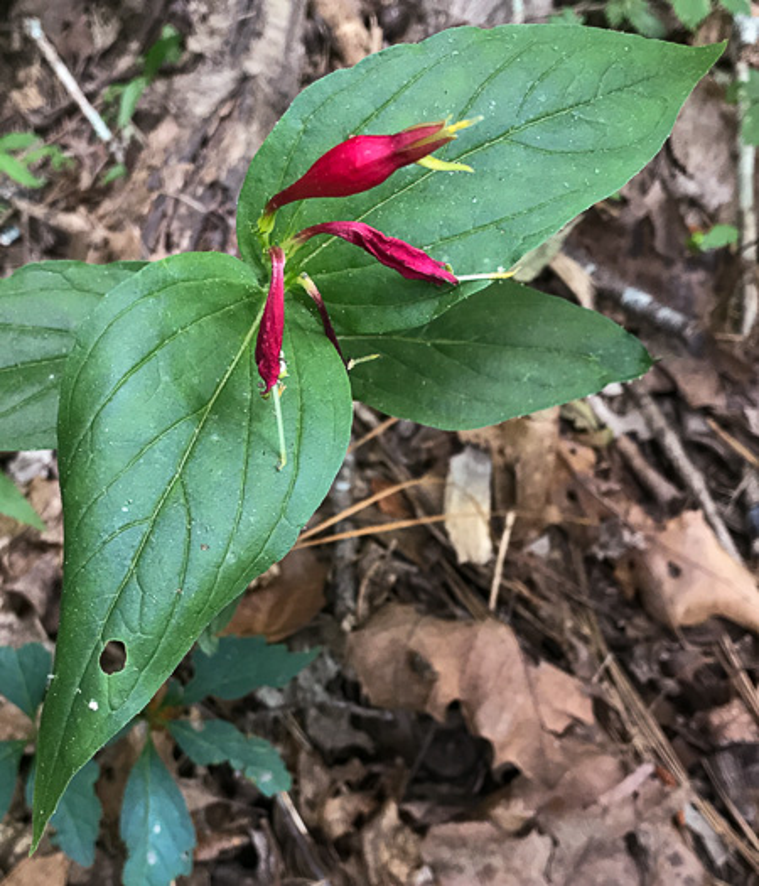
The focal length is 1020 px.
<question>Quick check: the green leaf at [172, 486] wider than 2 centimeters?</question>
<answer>Yes</answer>
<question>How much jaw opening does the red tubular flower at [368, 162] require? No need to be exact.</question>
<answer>Roughly 1 centimeter</answer>
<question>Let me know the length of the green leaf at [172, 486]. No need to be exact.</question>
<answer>Roughly 11 centimeters</answer>
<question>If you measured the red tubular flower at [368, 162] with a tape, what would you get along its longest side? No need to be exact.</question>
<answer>Roughly 4 centimeters</answer>
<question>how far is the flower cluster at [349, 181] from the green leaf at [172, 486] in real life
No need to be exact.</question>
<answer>Roughly 7 centimeters</answer>
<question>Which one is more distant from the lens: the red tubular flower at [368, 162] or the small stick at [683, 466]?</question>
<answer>The small stick</answer>
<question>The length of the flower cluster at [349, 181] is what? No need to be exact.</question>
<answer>Roughly 6 centimeters</answer>
